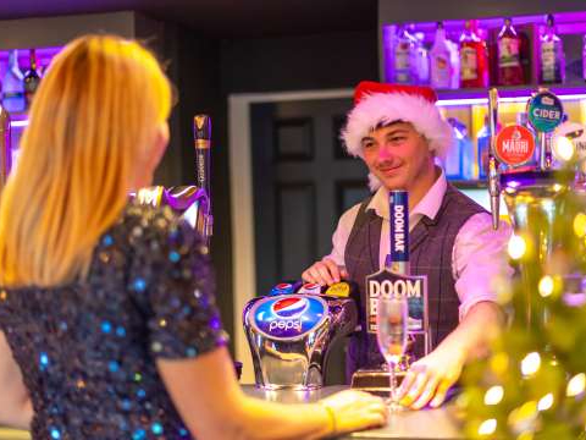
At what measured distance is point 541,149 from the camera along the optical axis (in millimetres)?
2271

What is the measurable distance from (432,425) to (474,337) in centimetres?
34

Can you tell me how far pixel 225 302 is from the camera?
17.5ft

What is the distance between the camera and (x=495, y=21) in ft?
12.9

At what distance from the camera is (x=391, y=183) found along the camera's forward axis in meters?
2.74

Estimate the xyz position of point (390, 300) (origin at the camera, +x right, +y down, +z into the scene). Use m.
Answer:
(0.18, 0.15, 1.83)

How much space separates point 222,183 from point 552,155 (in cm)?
323

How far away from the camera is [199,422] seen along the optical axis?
128 centimetres

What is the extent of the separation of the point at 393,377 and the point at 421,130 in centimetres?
101

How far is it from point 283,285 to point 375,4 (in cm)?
231

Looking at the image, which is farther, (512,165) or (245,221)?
(245,221)

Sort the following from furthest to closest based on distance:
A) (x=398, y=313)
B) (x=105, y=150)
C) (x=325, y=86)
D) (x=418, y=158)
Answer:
(x=325, y=86), (x=418, y=158), (x=398, y=313), (x=105, y=150)

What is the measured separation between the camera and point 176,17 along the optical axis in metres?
4.66

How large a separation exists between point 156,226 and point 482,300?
3.89ft

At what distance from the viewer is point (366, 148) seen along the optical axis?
2.81 metres

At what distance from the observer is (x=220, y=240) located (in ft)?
17.3

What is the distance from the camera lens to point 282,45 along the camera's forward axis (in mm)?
5257

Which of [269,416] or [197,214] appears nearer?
[269,416]

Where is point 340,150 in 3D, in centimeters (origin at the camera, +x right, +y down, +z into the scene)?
(25, -36, 530)

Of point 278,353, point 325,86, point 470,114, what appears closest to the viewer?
point 278,353

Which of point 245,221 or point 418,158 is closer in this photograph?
point 418,158

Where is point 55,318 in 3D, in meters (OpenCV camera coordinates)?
(-0.31, 0.13, 1.32)

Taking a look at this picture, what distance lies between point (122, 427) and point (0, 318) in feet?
0.76
